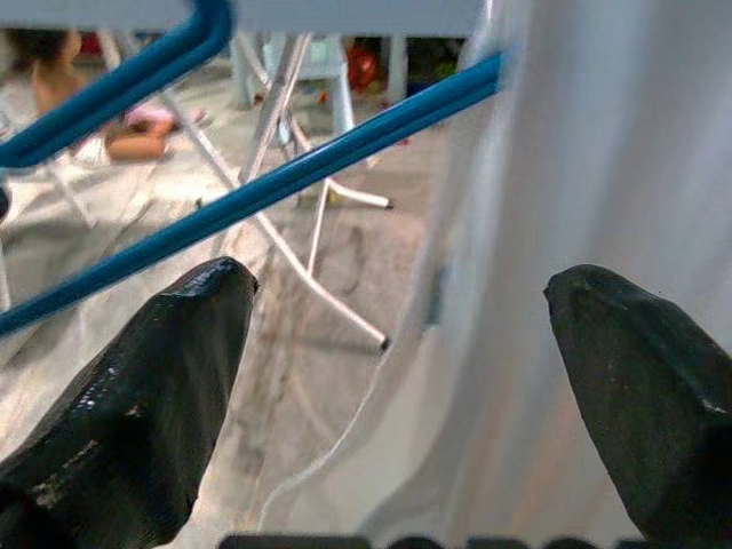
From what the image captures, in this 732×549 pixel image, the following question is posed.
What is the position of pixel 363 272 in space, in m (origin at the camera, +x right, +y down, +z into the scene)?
(-0.003, 0.011, 1.239)

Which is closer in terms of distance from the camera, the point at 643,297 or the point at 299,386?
the point at 643,297

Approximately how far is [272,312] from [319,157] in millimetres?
1016

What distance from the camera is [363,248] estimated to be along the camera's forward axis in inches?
51.60

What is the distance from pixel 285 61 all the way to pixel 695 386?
0.80m

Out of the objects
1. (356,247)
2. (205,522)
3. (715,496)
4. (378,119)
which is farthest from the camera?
(356,247)

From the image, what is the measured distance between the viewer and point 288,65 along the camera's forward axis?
2.520 feet

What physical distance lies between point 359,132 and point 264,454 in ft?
2.81

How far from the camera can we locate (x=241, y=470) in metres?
0.86

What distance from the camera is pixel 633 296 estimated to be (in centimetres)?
7.9

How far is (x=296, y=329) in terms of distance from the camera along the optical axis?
3.601 ft

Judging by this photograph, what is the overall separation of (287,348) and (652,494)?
102.5 cm

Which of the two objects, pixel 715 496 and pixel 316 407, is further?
pixel 316 407

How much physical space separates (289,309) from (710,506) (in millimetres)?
1110

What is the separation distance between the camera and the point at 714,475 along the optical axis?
6.1 cm

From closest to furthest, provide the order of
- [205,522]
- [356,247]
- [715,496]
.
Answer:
1. [715,496]
2. [205,522]
3. [356,247]

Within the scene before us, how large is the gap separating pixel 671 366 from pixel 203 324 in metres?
0.07

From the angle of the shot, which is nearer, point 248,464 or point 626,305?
point 626,305

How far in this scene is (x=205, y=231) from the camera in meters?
0.17

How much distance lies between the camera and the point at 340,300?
1.17 metres

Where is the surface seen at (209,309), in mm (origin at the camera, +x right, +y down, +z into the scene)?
(-25, 7, 77)

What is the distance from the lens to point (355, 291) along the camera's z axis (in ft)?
3.90

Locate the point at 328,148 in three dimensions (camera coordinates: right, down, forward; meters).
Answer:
(-0.011, -0.039, 0.151)
